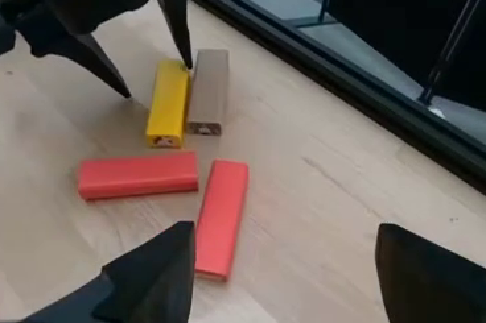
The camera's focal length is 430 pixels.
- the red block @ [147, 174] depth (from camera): 27 cm
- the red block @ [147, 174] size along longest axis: 7 cm
